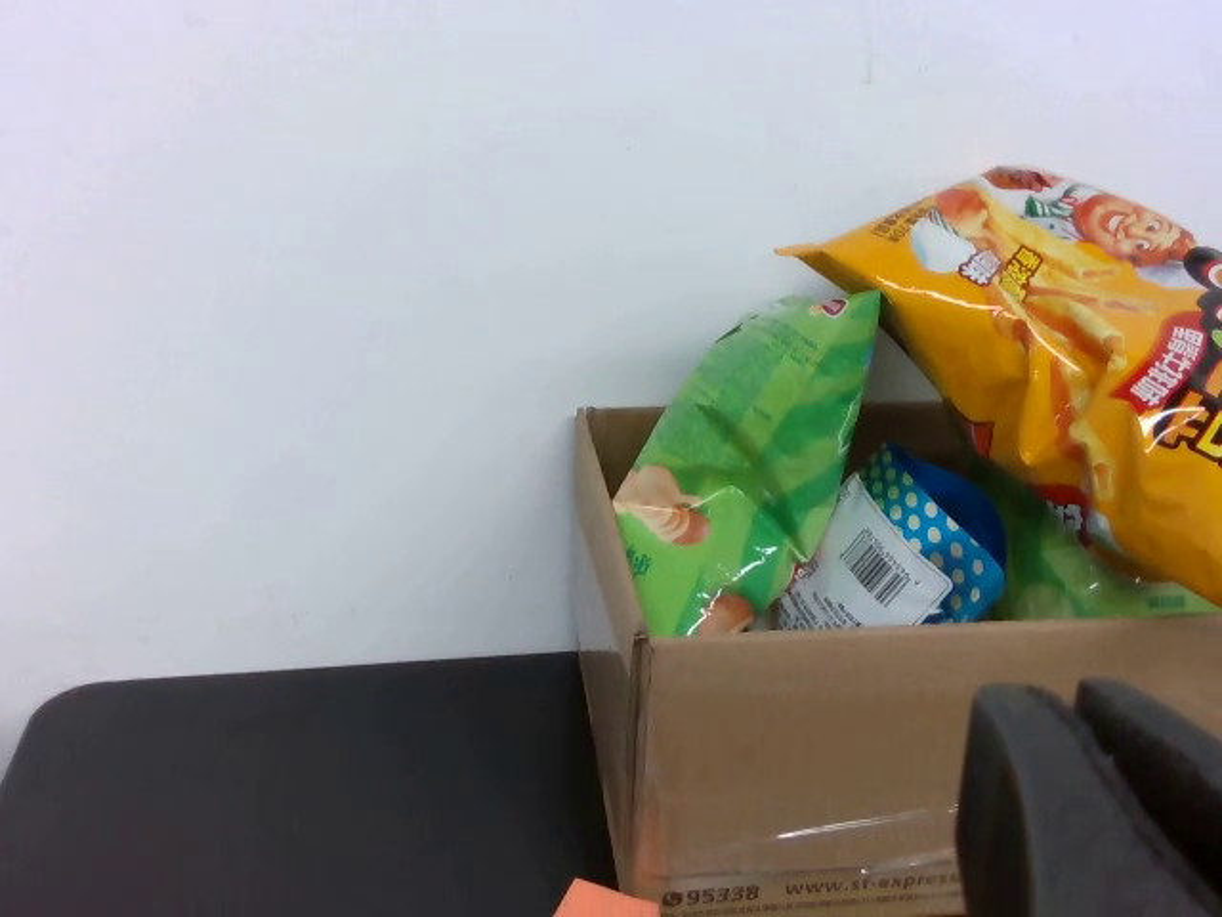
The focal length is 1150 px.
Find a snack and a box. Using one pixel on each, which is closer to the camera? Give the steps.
Snack: pixel (722, 501), depth ≈ 48.8 cm
Box: pixel (778, 768), depth ≈ 44.1 cm
Depths: 44.1 < 48.8
Closer to the camera: box
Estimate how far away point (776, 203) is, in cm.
54.2
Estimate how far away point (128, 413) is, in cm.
55.2
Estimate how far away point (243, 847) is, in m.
0.525
